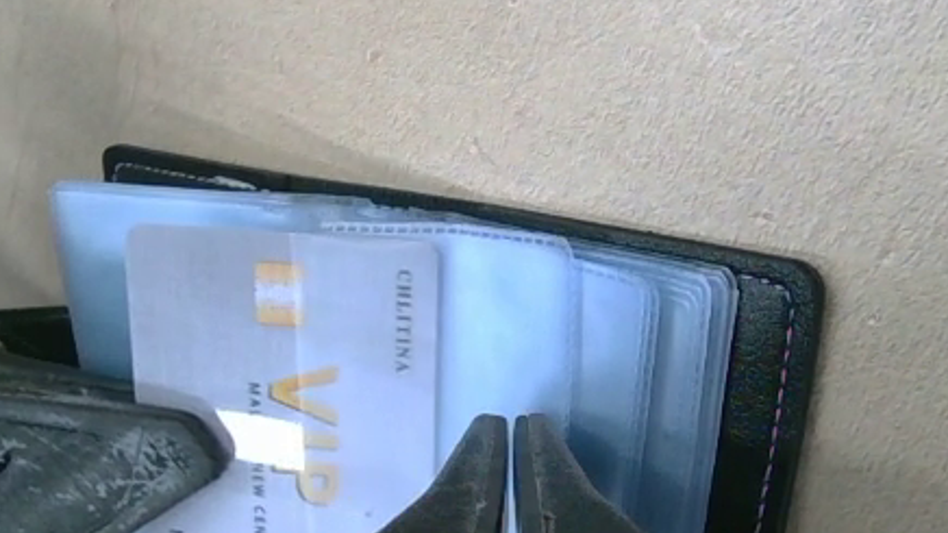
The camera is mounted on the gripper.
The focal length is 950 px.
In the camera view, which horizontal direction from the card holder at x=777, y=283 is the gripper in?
left
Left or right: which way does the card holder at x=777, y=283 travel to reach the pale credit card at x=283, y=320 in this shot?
left
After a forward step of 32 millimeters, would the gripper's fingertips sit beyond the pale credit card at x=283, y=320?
yes
